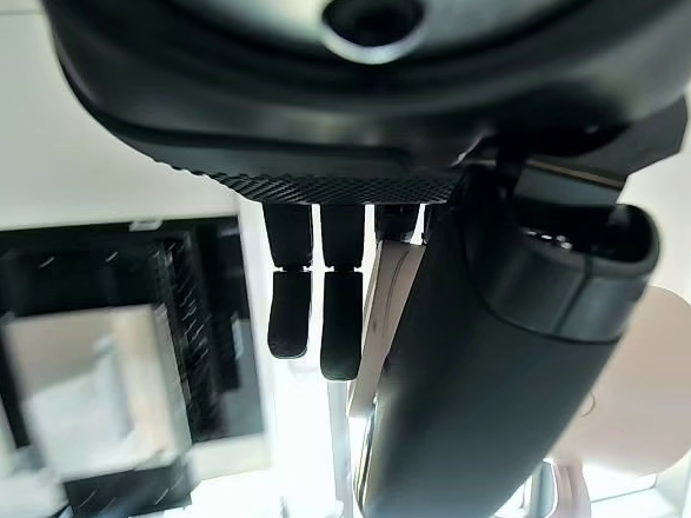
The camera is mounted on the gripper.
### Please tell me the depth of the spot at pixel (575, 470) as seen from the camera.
12.6 cm

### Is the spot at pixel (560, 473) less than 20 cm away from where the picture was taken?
yep

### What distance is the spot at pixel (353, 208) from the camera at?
14.1 cm

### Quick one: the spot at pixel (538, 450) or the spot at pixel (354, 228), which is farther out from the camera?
the spot at pixel (354, 228)

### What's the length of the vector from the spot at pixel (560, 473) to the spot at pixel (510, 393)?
10.0 cm

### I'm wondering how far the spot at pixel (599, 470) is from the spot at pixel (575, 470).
1.5 cm

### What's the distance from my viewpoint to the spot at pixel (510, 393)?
6.4 cm

